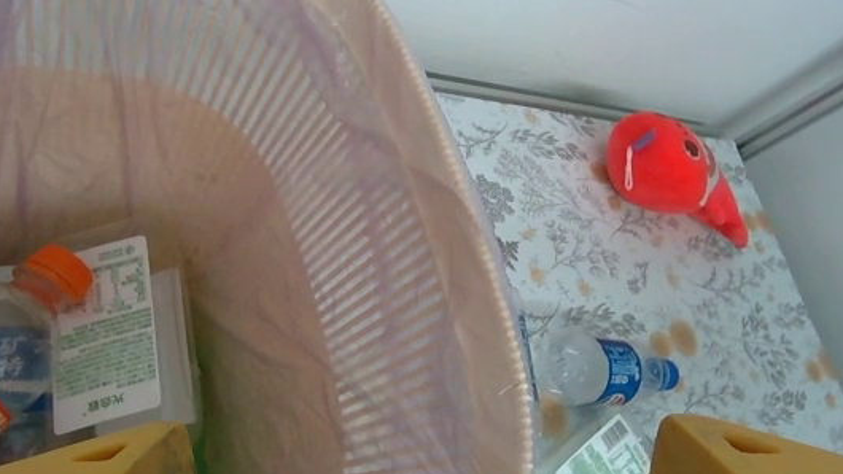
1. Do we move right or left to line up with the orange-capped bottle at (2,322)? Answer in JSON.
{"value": "left"}
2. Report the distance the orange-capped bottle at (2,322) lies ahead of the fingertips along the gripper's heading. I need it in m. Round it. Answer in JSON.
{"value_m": 0.19}
